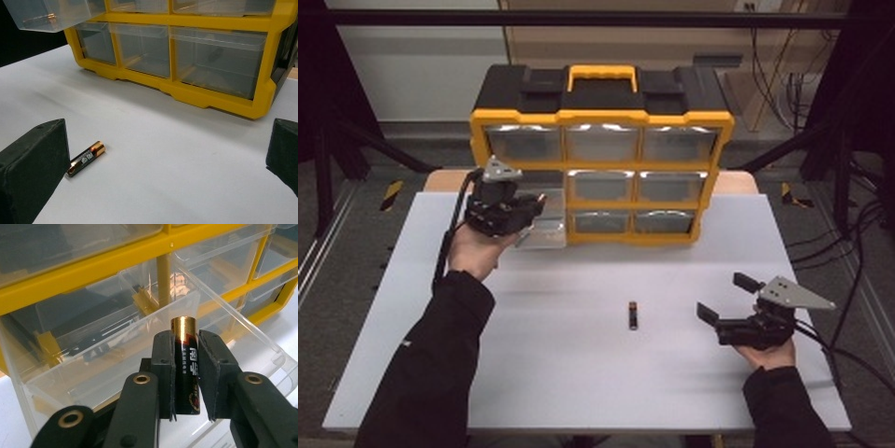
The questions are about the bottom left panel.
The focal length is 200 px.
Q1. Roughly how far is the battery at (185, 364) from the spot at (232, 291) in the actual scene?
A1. about 7.2 inches

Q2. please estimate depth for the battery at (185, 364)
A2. about 3.5 inches

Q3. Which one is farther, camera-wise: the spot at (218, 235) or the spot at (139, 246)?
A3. the spot at (218, 235)

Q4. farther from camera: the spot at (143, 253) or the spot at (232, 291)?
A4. the spot at (232, 291)

